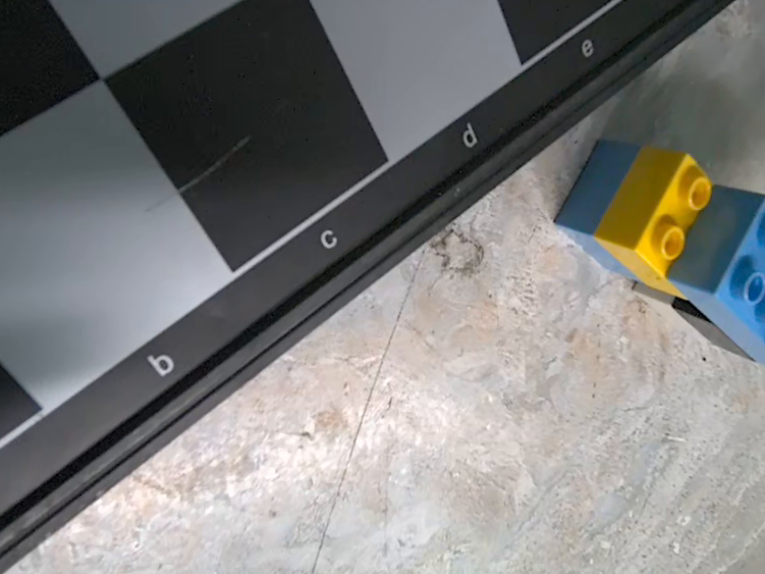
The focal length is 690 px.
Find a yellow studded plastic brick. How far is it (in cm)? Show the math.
Position in the image: (661, 199)
Edges: (611, 203), (689, 227)
Size in pixels = √((689 − 611)² + (227 − 203)²) = 82 px
Physical size ≈ 2.5 cm
Depth = focal length × physical size / size in pixels = 690 × 2.5 / 82 = 21.0 cm
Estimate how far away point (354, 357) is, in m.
0.201
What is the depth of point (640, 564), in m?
0.296
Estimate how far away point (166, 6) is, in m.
0.120
